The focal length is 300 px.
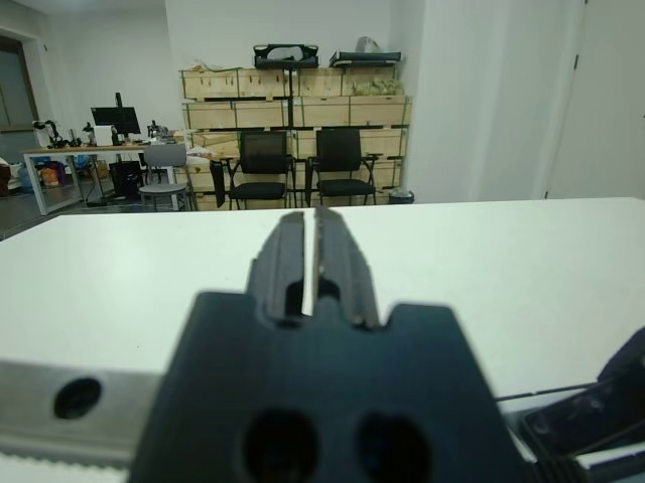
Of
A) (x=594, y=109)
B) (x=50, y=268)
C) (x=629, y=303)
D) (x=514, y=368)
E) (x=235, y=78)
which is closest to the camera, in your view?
(x=514, y=368)

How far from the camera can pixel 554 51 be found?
6.651 feet

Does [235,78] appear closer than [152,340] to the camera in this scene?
No

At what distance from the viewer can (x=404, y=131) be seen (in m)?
2.539

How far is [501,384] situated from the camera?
0.738ft

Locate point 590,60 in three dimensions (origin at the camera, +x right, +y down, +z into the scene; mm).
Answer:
(1829, -1174, 1829)

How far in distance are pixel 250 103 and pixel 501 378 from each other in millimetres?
2604

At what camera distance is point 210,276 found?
0.403 m

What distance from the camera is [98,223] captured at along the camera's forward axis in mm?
650

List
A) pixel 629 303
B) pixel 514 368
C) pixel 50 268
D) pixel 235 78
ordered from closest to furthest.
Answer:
pixel 514 368 → pixel 629 303 → pixel 50 268 → pixel 235 78

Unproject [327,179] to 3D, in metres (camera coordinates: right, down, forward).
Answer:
(0.195, -0.568, 2.651)

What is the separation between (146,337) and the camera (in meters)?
0.292

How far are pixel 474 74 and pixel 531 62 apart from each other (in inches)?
14.95

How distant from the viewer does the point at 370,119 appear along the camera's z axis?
2.483 m

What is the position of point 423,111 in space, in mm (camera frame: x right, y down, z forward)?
(942, -1051, 2362)

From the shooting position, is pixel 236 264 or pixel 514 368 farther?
pixel 236 264

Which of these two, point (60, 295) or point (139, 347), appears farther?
point (60, 295)

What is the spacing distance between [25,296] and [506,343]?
0.544 m

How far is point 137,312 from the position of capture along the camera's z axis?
1.090 feet

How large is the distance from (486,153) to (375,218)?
2295 mm

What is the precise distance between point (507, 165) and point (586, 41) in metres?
0.896

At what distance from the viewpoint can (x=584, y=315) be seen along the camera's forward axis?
0.295 m

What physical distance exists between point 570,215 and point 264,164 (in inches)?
81.03
